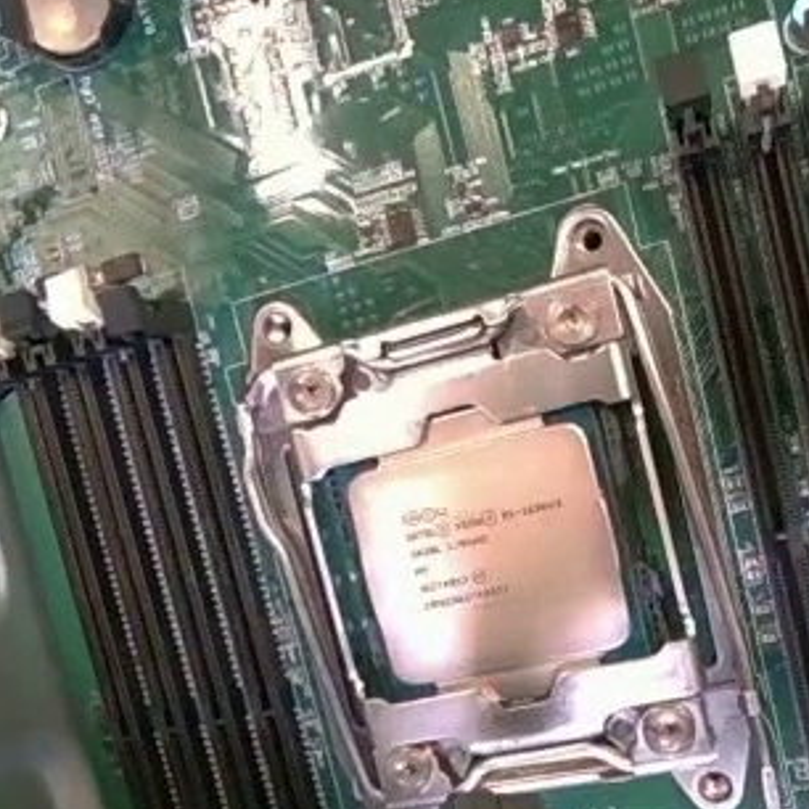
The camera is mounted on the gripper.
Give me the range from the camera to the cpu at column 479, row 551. Around 17.7 centimetres.
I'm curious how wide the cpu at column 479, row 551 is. roughly 4.4 centimetres
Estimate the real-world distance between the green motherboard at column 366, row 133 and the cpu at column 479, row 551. Roughly 7.5 centimetres in a straight line.
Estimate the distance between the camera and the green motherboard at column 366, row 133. The green motherboard at column 366, row 133 sits about 17.9 centimetres away.
